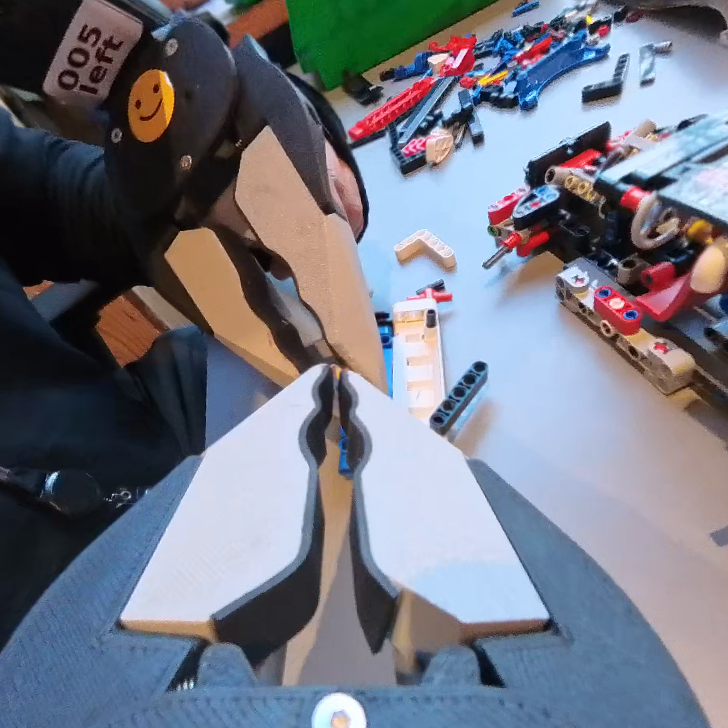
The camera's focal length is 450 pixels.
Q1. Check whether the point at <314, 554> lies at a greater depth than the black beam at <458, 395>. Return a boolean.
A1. false

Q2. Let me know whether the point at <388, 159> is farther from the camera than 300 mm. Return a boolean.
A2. true

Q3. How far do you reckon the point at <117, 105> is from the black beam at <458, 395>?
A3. 18 cm

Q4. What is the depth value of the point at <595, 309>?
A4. 20 cm

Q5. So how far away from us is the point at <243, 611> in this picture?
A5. 6 cm

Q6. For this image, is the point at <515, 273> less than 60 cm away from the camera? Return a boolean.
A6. true

